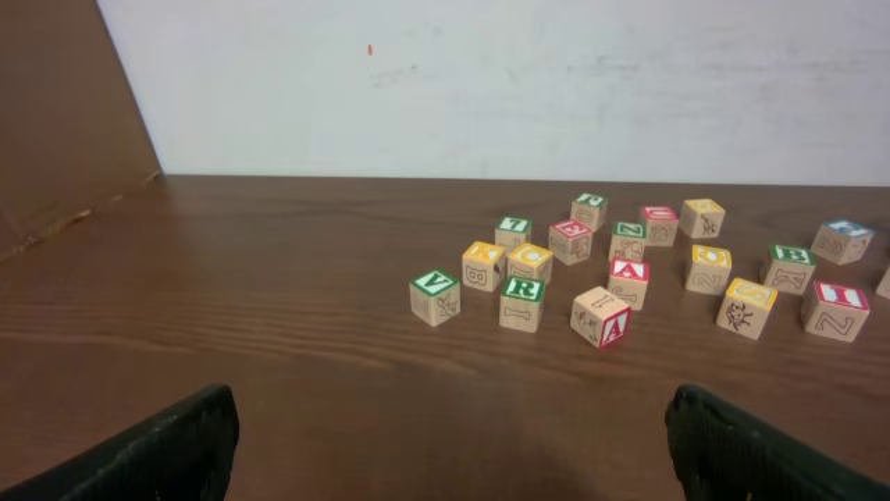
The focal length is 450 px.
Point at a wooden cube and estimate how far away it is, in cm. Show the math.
Pixel: (434, 290)
Opposite edges: (434, 270), (434, 326)
Apparent span = 326 - 270 = 56 px
Real span ≈ 4.5 cm
Depth = focal length * real span / apparent span = 450 * 4.5 / 56 = 36.2 cm
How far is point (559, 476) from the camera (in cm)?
25.1
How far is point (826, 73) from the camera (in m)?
0.500
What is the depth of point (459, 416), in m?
0.288
